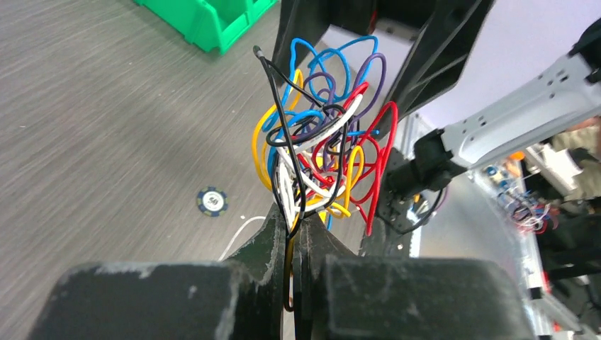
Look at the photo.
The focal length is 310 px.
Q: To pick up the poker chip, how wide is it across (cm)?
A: Around 3.8 cm across.
